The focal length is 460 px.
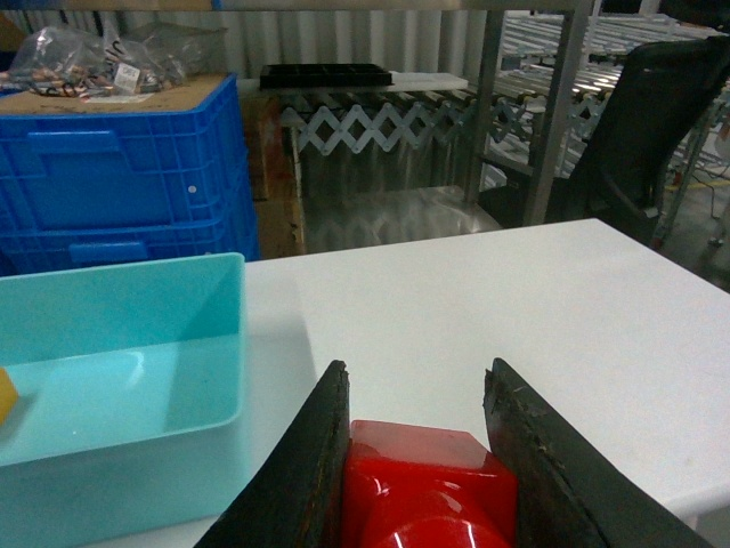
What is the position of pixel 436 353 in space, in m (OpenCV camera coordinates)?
(0.072, 0.075, 0.508)

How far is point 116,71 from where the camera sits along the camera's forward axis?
756mm

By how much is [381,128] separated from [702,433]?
1410 millimetres

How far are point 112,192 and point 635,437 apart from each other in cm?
69.0

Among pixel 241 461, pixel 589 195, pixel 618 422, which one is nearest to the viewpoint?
pixel 241 461

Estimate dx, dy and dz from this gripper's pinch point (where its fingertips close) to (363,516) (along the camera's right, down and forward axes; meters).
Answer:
(-0.010, 0.014, -0.029)

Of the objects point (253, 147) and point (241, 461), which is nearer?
point (241, 461)

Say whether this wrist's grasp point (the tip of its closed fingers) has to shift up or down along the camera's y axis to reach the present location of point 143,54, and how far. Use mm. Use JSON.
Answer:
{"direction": "up", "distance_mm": 421}

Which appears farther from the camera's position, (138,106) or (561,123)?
(561,123)

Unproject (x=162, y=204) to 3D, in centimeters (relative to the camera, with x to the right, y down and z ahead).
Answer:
(-29.7, -11.5, 65.1)

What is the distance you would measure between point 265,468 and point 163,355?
46.6cm

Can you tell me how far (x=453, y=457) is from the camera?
0.08 metres

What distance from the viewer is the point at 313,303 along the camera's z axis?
0.58 meters

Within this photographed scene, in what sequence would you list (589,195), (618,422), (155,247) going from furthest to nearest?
(589,195) > (155,247) > (618,422)

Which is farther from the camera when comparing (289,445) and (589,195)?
(589,195)

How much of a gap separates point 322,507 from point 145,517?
31.1 centimetres

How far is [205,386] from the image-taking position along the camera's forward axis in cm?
44.8

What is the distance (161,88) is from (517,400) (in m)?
0.89

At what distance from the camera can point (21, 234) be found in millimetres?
641

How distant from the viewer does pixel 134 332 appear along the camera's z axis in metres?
0.49

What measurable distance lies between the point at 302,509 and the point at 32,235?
0.75 m

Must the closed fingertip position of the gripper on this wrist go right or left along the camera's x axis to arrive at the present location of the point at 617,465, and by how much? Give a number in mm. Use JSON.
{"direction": "right", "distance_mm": 202}

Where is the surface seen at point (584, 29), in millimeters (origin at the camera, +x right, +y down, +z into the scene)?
(448, -539, 956)

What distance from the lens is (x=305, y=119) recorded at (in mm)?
1524

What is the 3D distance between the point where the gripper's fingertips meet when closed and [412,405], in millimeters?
351

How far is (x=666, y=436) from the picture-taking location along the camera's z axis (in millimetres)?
416

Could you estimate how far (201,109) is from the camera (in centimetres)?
61.6
